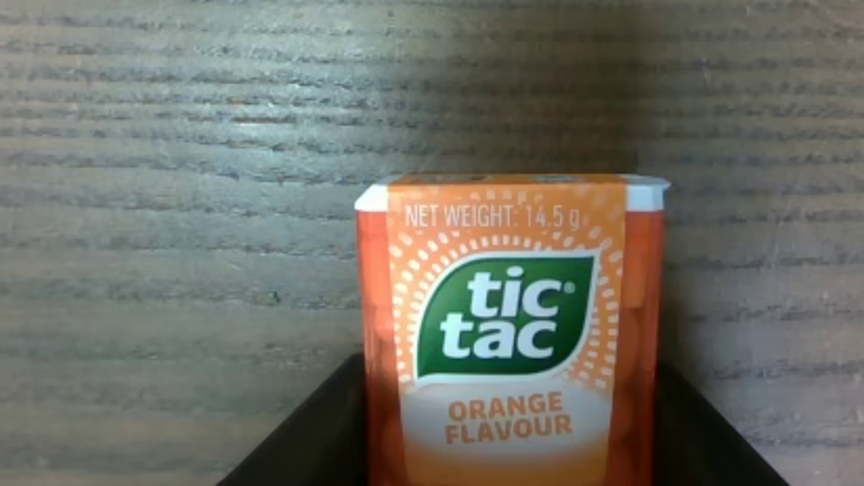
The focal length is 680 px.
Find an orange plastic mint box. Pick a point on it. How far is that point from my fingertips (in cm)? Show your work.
Where the fingertips would meet: pixel (498, 404), depth ≈ 9.6 cm
Orange plastic mint box: pixel (508, 258), depth ≈ 7.1 cm
Ahead = object depth - fingertip depth = 7.1 - 9.6 = -2.5 cm
Right of the fingertips ≈ 0.1 cm
Down from the fingertips ≈ -2.5 cm
Total distance = √(ahead² + right² + down²) = √((-2.5)² + 0.1² + (-2.5)²) = 3.5 cm
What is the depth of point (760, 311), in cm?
9.9
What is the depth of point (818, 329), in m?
0.100
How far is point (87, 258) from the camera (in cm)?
9.2
